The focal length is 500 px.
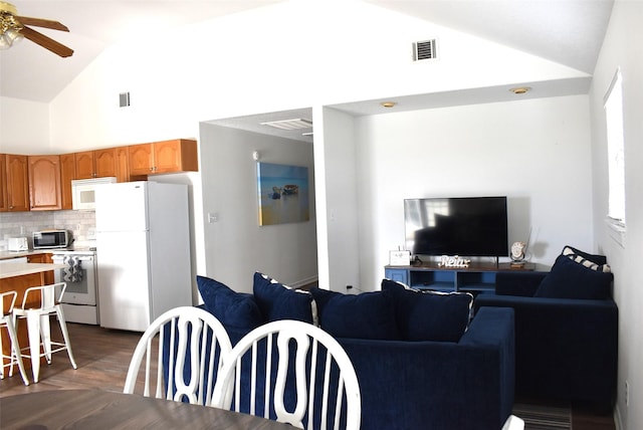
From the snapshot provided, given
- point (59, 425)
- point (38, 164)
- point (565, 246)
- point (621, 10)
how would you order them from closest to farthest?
point (59, 425) → point (621, 10) → point (565, 246) → point (38, 164)

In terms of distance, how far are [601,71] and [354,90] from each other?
229 centimetres

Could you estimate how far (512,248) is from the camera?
521 centimetres

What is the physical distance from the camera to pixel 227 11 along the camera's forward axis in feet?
18.1

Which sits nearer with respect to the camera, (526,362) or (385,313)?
(385,313)

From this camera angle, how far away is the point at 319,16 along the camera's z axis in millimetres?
5223

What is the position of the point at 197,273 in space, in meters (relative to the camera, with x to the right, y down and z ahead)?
(-1.50, 0.71, 5.99)

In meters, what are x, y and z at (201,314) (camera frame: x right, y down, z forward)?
(-0.42, 0.35, 1.74)

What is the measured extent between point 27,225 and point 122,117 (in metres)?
2.11

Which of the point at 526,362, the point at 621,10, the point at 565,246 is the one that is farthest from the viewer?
the point at 565,246

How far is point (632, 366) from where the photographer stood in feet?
7.76

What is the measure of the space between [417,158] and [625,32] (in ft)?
11.6

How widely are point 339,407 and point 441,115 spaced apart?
4712mm

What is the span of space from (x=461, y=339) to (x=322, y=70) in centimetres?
364

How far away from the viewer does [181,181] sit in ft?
19.9

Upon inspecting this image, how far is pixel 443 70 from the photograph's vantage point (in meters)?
4.78

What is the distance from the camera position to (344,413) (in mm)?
2289

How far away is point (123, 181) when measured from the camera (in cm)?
614

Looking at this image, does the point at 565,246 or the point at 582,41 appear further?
the point at 565,246

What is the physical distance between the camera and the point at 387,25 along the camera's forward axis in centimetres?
496

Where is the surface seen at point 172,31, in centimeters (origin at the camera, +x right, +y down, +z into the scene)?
(-178, -219, 593)

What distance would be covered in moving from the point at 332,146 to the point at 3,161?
4278 millimetres

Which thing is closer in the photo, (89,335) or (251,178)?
(89,335)
